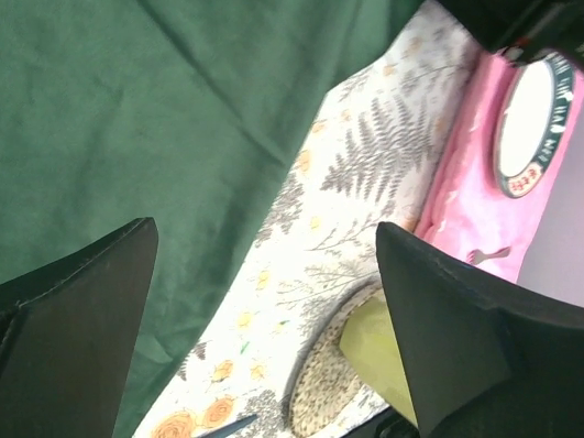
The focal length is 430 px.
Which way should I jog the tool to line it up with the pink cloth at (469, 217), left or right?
Right.
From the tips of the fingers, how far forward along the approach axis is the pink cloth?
21.3 cm.
